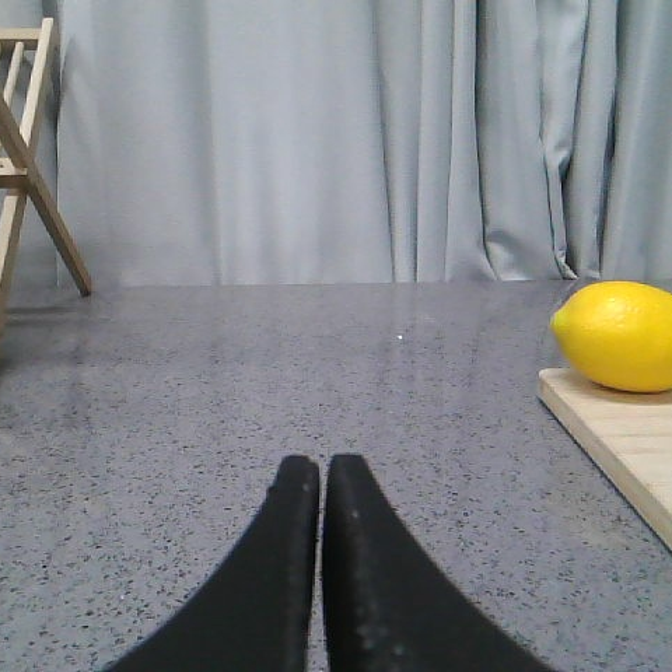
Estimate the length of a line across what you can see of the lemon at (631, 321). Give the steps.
Physical span ≈ 6.3 cm
Opposite edges: (631, 282), (631, 391)
Span in pixels = 391 − 282 = 109 px
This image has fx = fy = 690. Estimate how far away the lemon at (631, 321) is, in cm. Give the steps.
Depth = focal length × physical span ÷ span in pixels = 690 × 6.3 ÷ 109 = 39.9 cm
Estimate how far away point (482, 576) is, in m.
0.282
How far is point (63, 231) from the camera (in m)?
0.642
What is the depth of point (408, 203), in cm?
76.5
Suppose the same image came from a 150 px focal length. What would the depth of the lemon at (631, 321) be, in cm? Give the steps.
Depth = focal length × physical span ÷ span in pixels = 150 × 6.3 ÷ 109 = 8.7 cm
